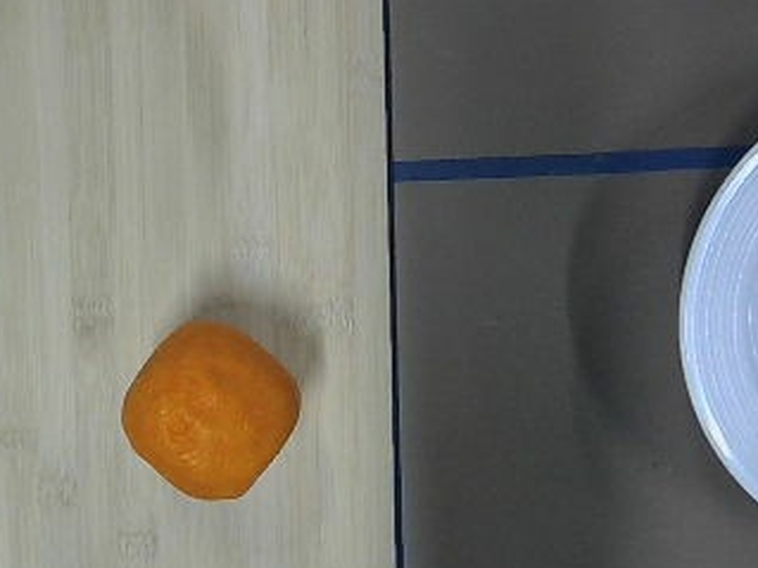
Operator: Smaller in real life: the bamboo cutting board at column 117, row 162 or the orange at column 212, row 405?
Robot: the orange
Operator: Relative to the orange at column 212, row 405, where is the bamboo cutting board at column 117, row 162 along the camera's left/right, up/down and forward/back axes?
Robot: left: 1.9 inches / up: 4.1 inches / forward: 2.3 inches
